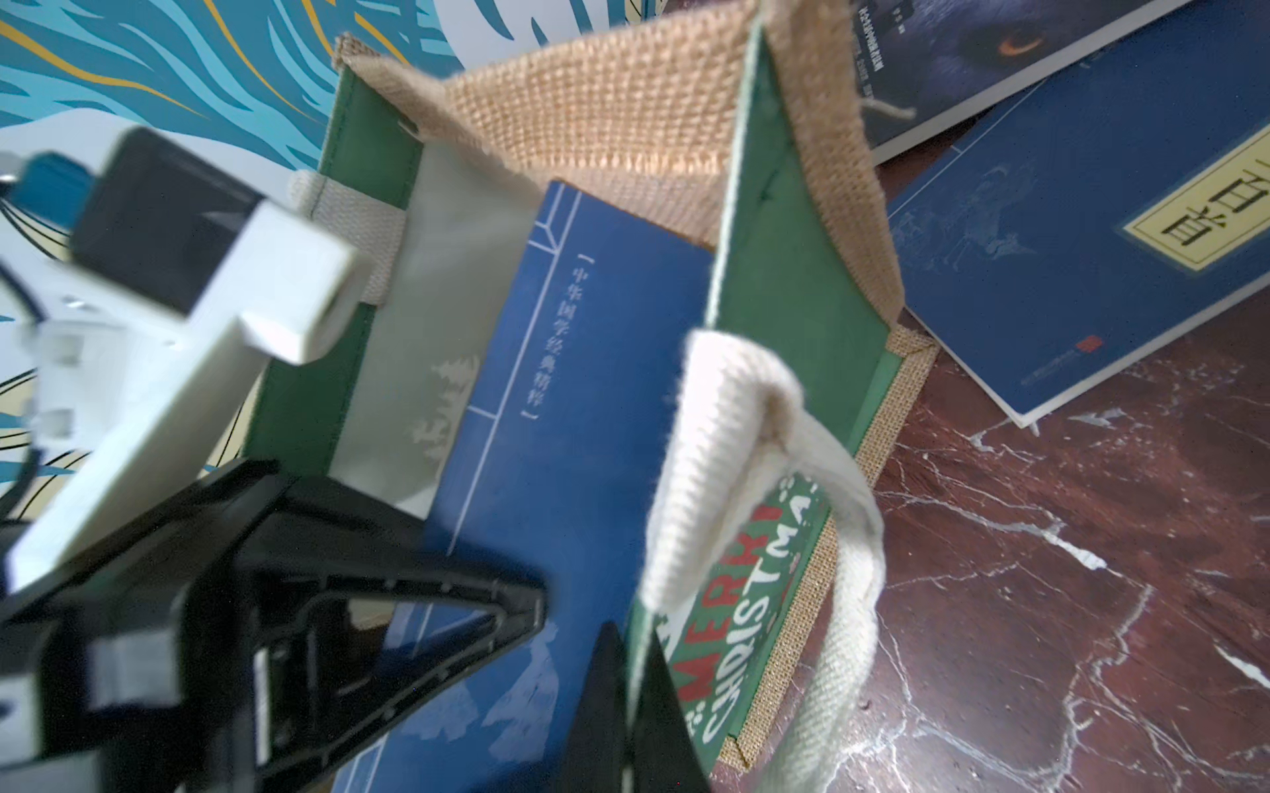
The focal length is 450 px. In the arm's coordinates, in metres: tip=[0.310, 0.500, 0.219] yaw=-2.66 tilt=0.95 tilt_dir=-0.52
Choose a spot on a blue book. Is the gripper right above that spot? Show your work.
Blue book: pixel (562, 413)
Going straight down, the gripper lands at: (774, 598)
Offset right in the picture ≈ -0.028 m
Offset up in the picture ≈ 0.053 m
Picture right, in the arm's axes = (cos(yaw), sin(yaw)) = (cos(-2.66), sin(-2.66)) = (-0.886, -0.463)
Picture up, in the arm's axes = (-sin(yaw), cos(yaw)) = (0.463, -0.886)
Move = offset right · picture right + offset up · picture up = -0.028 · (-0.886, -0.463) + 0.053 · (0.463, -0.886) = (0.049, -0.034) m
Target = tip + move = (0.310, 0.500) + (0.049, -0.034) = (0.359, 0.466) m
Length of the move = √(0.049² + (-0.034)²) = 0.060 m
Lined up (within 0.02 m)? 0.060 ≥ 0.02, so no
